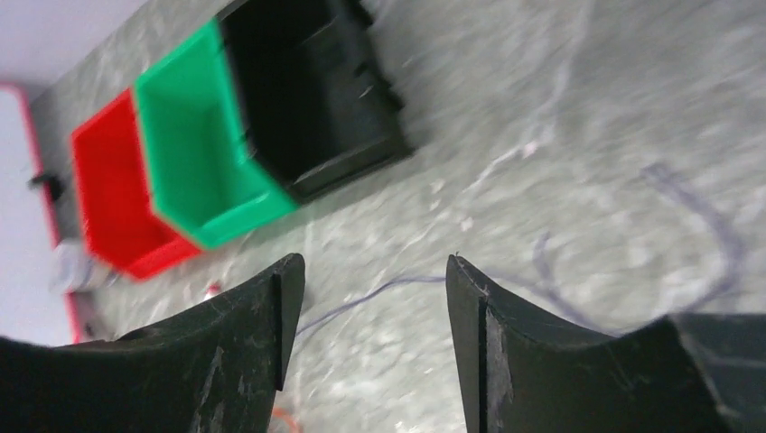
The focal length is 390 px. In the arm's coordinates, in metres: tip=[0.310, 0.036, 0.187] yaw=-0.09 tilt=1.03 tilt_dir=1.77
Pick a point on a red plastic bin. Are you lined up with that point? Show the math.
Red plastic bin: pixel (131, 239)
Going straight down, the gripper lands at: (482, 257)
Error right in the picture ~ -0.388 m
Error up in the picture ~ 0.020 m
Picture right, in the arm's axes = (cos(yaw), sin(yaw)) = (cos(-0.09), sin(-0.09)) = (0.996, -0.090)
Picture up, in the arm's axes = (-sin(yaw), cos(yaw)) = (0.090, 0.996)
Move = error right * picture right + error up * picture up = -0.388 * (0.996, -0.090) + 0.020 * (0.090, 0.996) = (-0.385, 0.055) m
Goal = tip + move = (0.310, 0.036) + (-0.385, 0.055) = (-0.075, 0.091) m
Distance to move = sqrt((-0.385)**2 + 0.055**2) = 0.389 m
Lined up (within 0.02 m)? 0.389 >= 0.02, so no
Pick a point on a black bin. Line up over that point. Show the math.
Black bin: pixel (320, 105)
Going straight down, the gripper lands at: (482, 257)
Error right in the picture ~ -0.153 m
Error up in the picture ~ 0.148 m
Picture right, in the arm's axes = (cos(yaw), sin(yaw)) = (cos(-0.09), sin(-0.09)) = (0.996, -0.090)
Picture up, in the arm's axes = (-sin(yaw), cos(yaw)) = (0.090, 0.996)
Move = error right * picture right + error up * picture up = -0.153 * (0.996, -0.090) + 0.148 * (0.090, 0.996) = (-0.139, 0.161) m
Goal = tip + move = (0.310, 0.036) + (-0.139, 0.161) = (0.171, 0.197) m
Distance to move = sqrt((-0.139)**2 + 0.161**2) = 0.213 m
Already lined up (within 0.02 m)? 0.213 >= 0.02, so no
